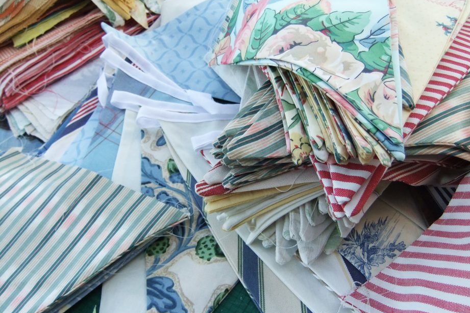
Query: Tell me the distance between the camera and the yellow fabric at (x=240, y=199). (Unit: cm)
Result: ~42.7 centimeters.
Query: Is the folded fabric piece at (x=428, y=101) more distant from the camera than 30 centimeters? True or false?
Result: True.
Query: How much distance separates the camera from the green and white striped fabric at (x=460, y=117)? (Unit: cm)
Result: ~40.4 centimeters.
